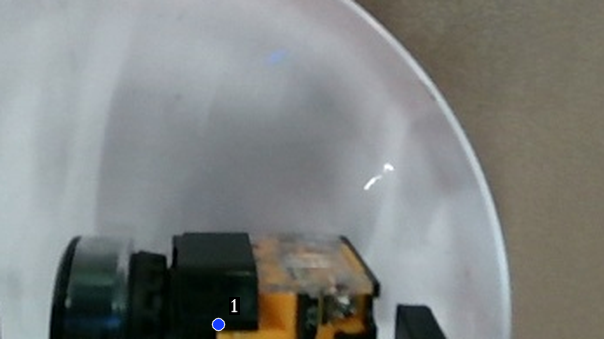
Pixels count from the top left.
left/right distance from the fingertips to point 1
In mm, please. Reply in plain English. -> Looks like 5 millimetres to the right.
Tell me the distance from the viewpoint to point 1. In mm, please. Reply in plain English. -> Approximately 137 millimetres.
